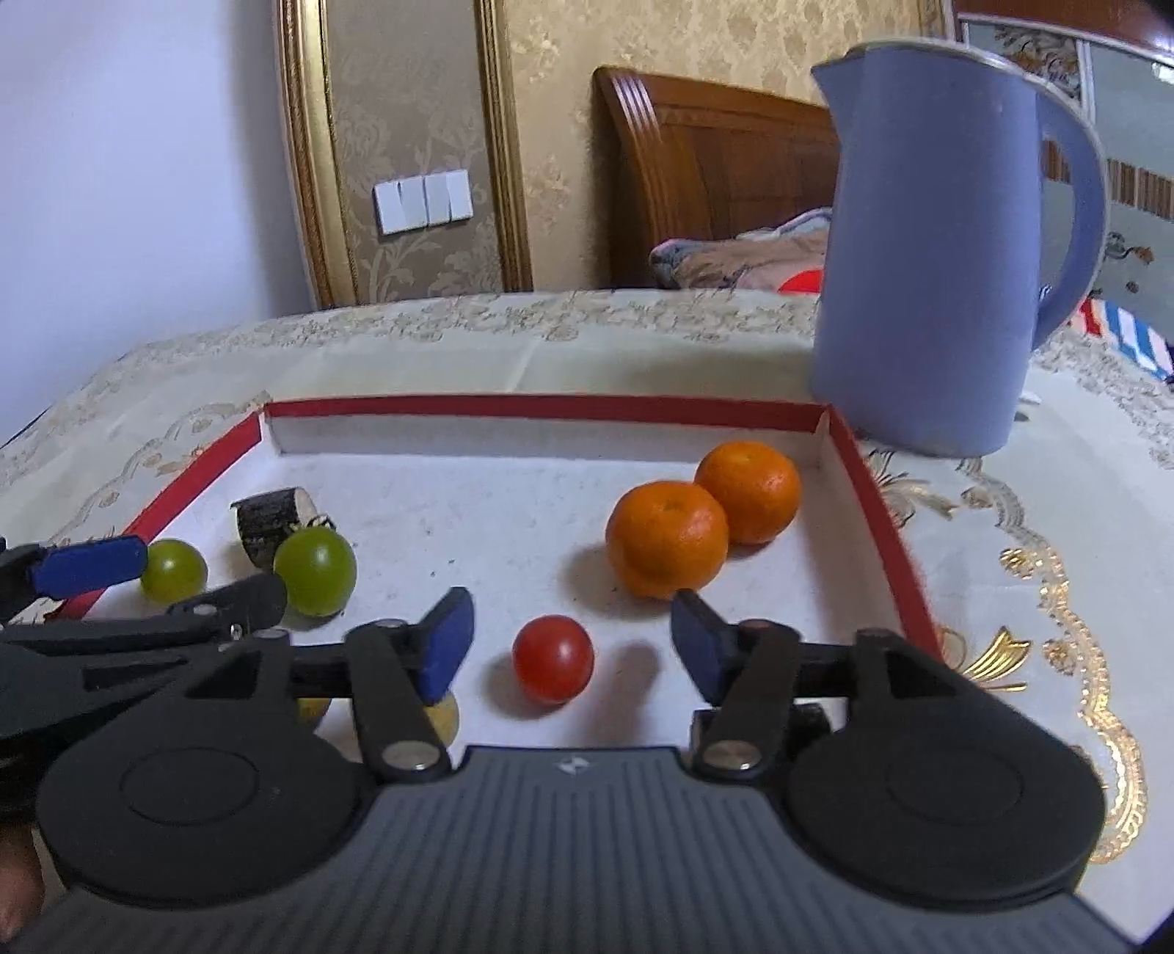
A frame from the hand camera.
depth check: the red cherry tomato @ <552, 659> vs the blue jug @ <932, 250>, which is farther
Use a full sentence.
Of the red cherry tomato @ <552, 659> and the blue jug @ <932, 250>, the more remote from the camera is the blue jug.
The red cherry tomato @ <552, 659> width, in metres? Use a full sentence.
The real-world width of the red cherry tomato @ <552, 659> is close to 0.025 metres.
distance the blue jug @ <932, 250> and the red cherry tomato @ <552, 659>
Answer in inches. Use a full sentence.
As the crow flies, the blue jug @ <932, 250> to the red cherry tomato @ <552, 659> is 10.6 inches.
